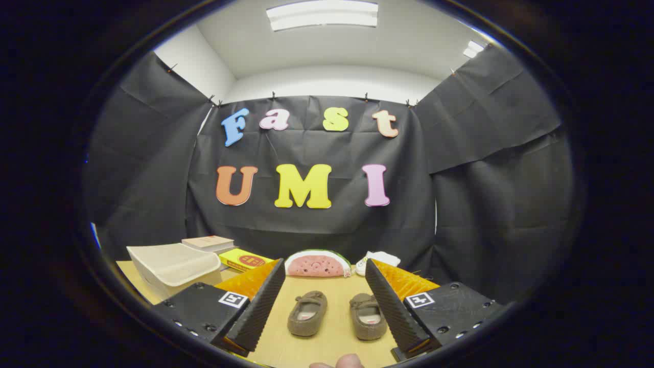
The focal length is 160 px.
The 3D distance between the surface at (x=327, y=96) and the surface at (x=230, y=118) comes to 0.844 m.
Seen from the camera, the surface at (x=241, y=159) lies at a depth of 1.039 m.
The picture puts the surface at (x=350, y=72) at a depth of 1.445 m.
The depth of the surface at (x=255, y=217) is 0.942 m.
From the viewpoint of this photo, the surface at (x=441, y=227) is 0.833 m away.
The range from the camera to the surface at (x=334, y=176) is 1.025 m.
